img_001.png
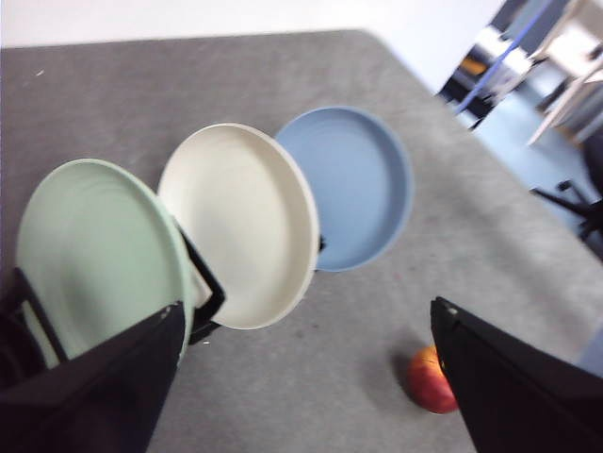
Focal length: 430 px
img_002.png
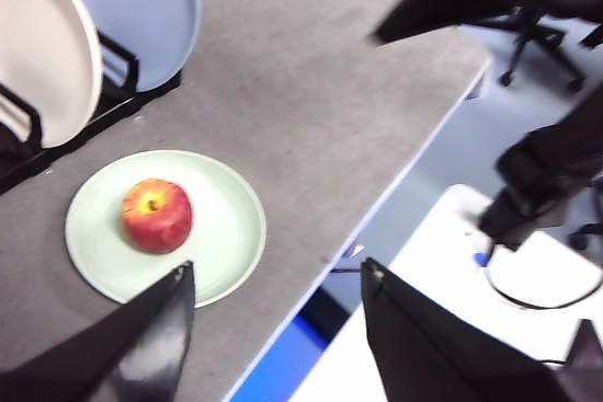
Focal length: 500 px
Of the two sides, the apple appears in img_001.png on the right.
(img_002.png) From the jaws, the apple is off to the left as seen in the photo.
